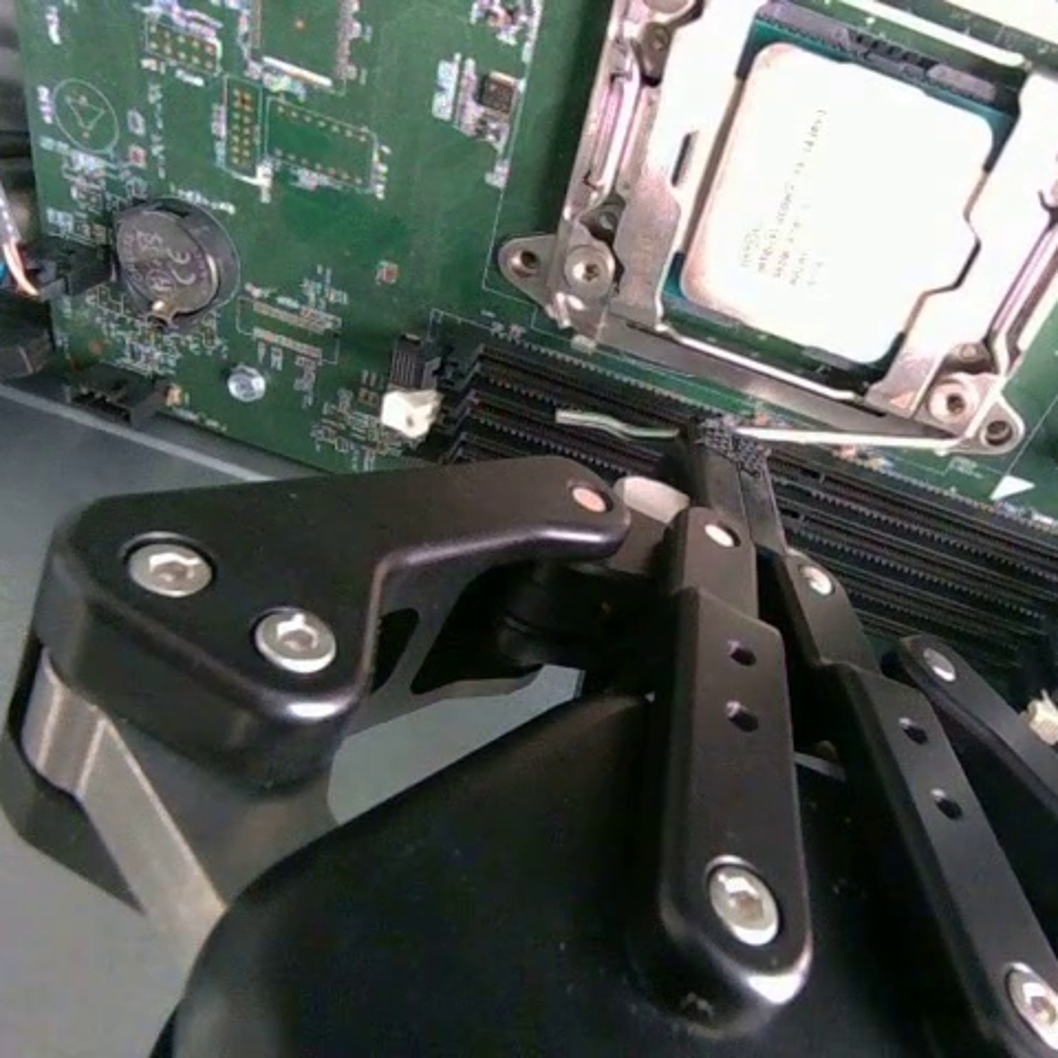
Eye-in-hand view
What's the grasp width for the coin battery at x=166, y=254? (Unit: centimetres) 2.3 cm, roughly.
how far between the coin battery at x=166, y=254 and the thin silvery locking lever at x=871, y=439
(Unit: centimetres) 13.9 cm or so.
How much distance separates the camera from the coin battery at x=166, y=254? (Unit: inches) 6.5 in, roughly.
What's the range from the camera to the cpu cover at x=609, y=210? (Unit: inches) Maybe 5.8 in.
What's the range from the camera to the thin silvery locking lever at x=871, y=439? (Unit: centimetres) Its depth is about 16.7 cm.
